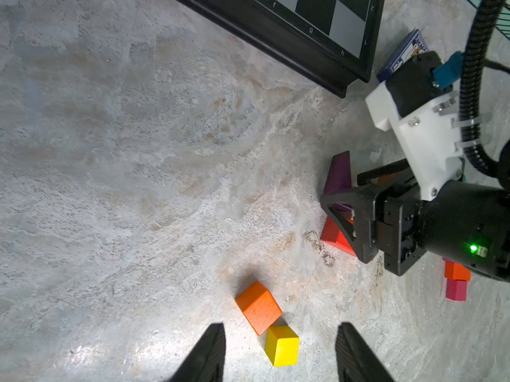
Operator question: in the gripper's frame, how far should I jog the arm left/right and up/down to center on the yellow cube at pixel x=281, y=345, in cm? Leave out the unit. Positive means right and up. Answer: 0.3, -12.3
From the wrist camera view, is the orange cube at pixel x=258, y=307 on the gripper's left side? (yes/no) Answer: yes
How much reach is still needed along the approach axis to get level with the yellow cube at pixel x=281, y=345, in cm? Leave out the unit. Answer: 7.5
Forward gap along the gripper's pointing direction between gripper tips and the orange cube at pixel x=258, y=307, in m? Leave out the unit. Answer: 0.080
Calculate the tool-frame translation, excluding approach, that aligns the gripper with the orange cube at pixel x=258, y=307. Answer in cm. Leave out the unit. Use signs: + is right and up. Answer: -1.8, -8.1
